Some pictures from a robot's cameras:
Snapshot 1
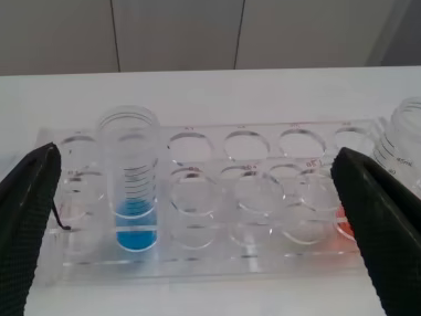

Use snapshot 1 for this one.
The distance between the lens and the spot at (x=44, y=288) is 22cm.
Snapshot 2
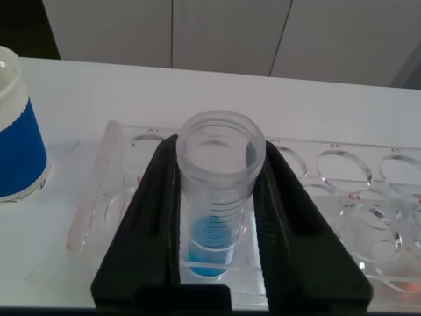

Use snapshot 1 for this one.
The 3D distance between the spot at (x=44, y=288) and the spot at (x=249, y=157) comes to 16cm.
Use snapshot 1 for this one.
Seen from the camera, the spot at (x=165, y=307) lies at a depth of 23cm.
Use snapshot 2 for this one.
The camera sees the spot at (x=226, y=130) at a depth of 11cm.
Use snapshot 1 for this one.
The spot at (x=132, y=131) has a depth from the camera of 17cm.
